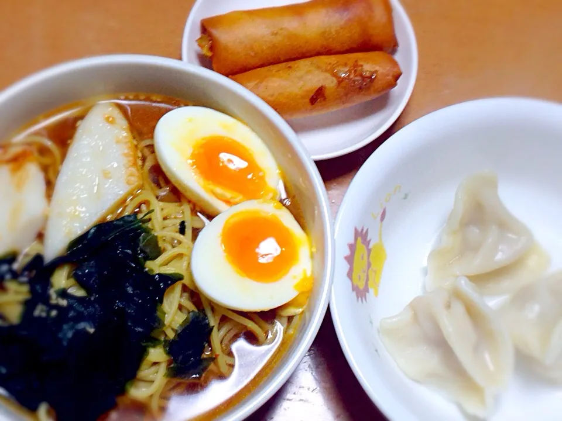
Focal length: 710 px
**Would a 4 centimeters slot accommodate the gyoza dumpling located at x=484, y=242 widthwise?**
no

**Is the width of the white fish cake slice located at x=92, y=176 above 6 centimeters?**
no

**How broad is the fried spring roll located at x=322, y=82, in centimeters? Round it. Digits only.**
3

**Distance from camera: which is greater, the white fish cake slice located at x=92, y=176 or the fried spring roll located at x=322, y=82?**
fried spring roll

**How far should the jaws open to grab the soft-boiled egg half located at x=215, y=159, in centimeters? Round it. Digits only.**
4

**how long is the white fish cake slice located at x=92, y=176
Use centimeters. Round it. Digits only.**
7

